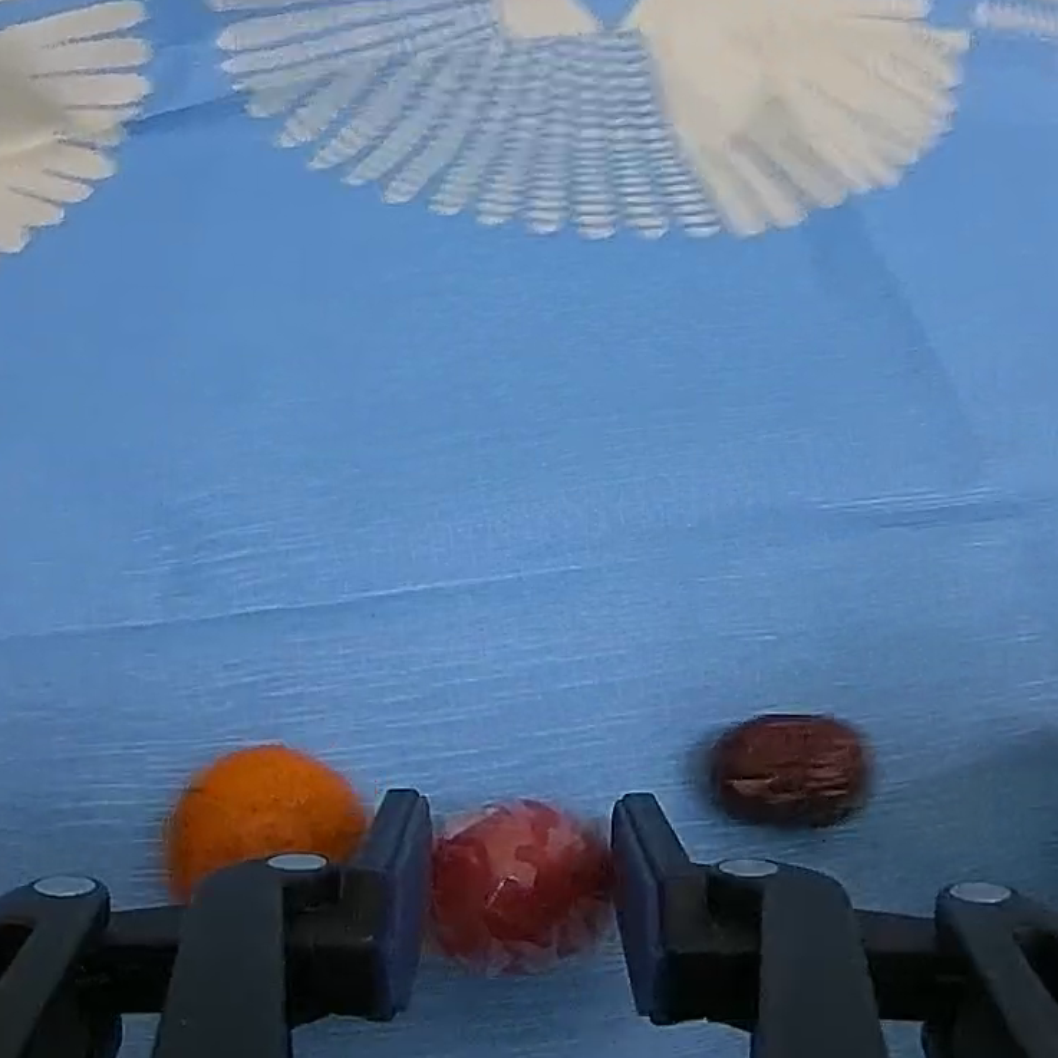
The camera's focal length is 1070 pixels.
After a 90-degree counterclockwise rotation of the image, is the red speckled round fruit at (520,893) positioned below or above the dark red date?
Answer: Below
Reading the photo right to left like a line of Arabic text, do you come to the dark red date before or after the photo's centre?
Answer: Before
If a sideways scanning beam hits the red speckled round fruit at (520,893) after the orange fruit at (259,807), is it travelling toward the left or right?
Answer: Right
